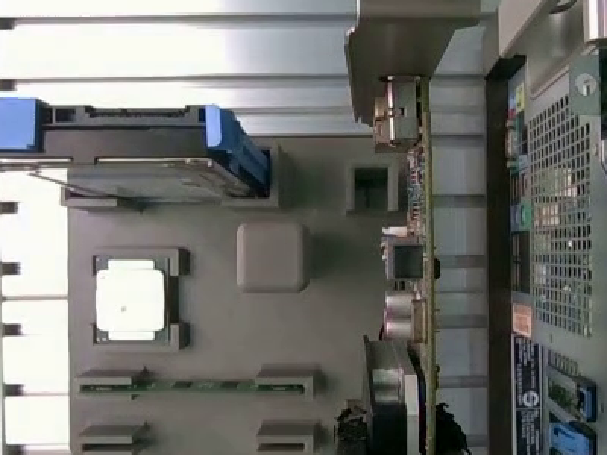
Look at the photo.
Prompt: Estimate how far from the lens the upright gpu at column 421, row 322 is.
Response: Its depth is about 145 mm.

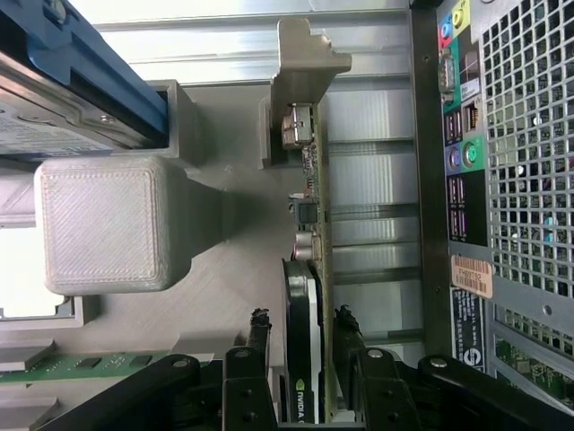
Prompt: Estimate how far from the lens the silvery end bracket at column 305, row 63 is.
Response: Its depth is about 91 mm.

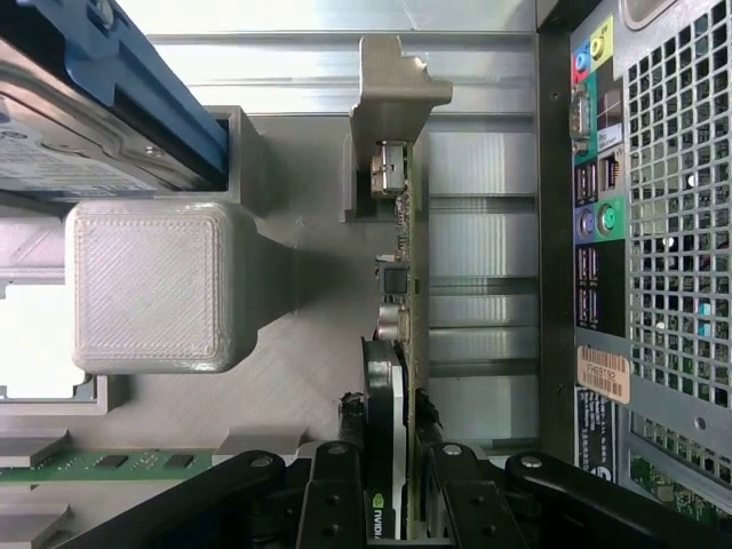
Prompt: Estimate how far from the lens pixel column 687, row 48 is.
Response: Its depth is about 134 mm.

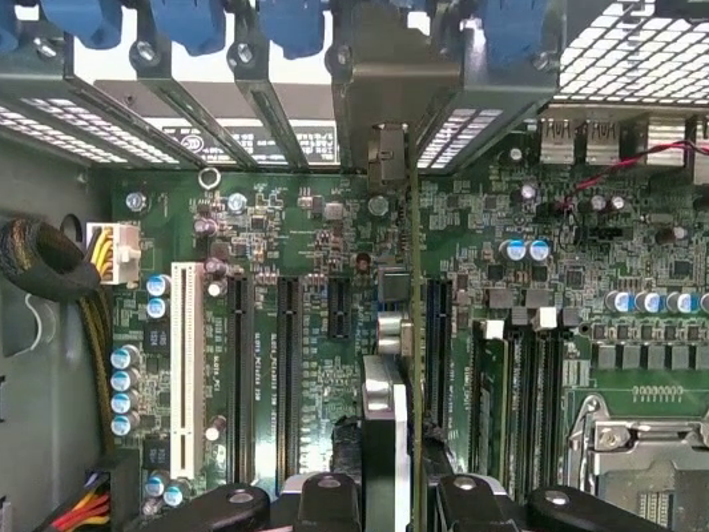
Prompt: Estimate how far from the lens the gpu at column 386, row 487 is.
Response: Its depth is about 136 mm.

